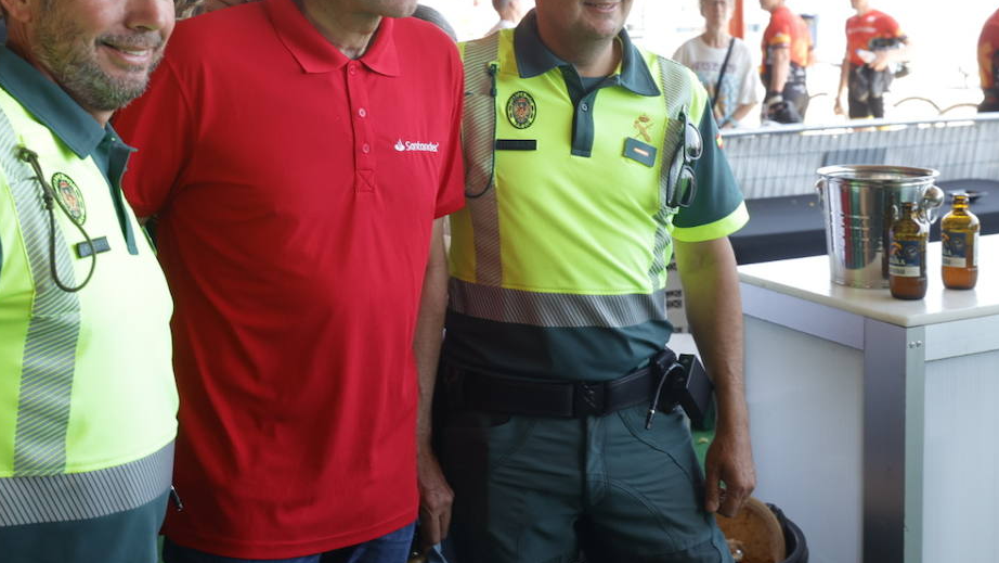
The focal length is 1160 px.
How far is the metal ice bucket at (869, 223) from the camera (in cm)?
249.2
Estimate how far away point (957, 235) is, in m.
2.457
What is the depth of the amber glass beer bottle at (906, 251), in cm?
237.3
